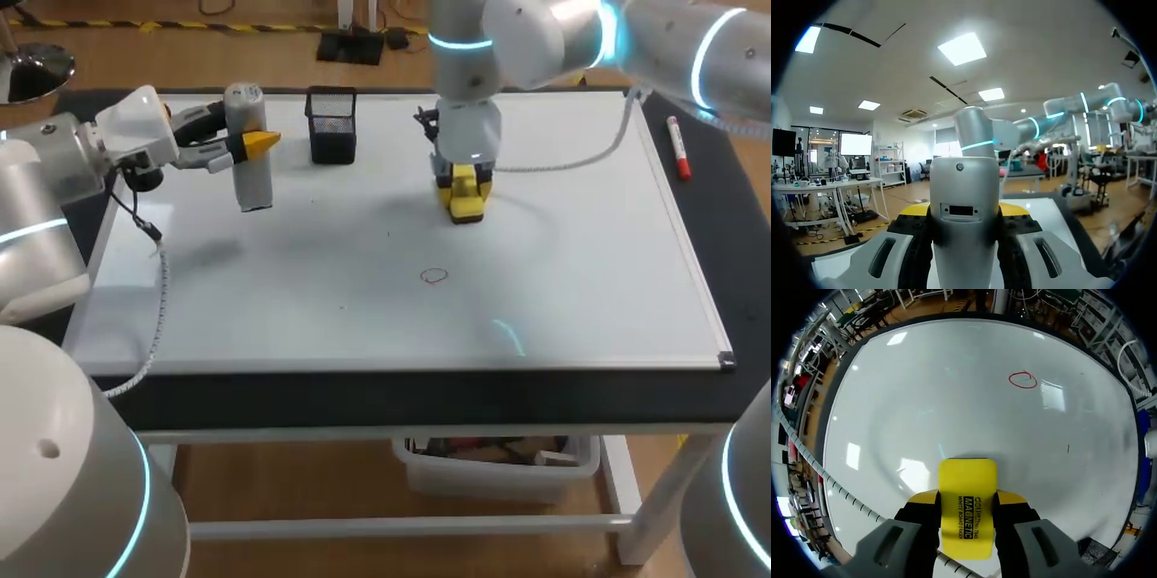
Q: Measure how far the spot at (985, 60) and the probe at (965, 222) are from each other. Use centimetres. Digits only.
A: 242
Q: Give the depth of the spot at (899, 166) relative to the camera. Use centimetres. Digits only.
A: 445
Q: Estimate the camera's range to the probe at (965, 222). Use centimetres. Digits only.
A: 7
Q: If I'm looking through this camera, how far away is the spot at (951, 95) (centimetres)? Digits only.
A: 317
